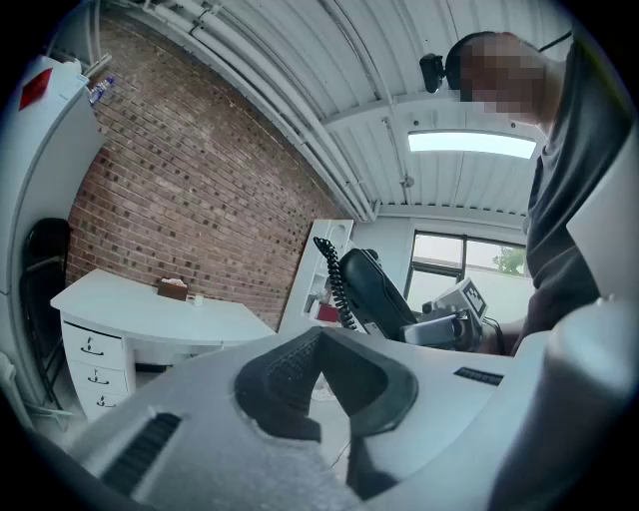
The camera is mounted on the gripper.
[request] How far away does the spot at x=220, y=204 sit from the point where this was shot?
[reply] About 1.10 m
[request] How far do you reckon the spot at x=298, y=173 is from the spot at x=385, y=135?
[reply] About 1.17 m
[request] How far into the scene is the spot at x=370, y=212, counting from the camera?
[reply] About 2.49 m
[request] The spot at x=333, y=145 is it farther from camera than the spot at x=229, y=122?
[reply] Yes
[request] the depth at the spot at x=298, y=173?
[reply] About 1.72 m
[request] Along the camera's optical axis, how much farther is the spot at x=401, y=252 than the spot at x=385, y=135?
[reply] About 0.98 m
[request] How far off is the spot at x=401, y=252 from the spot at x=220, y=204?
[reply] About 2.67 m
